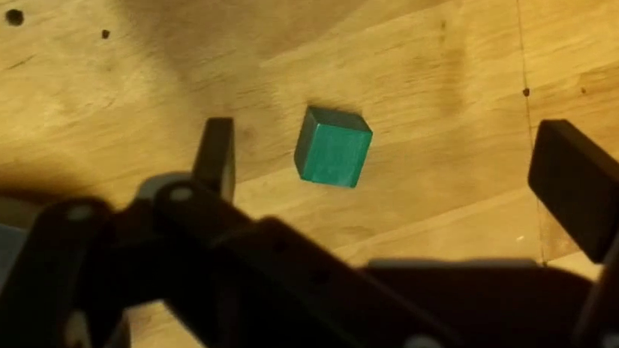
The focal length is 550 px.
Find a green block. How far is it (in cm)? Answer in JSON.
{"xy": [336, 151], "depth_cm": 33.2}
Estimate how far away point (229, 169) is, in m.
0.14
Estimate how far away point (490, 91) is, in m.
0.37
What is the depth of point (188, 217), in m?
0.11
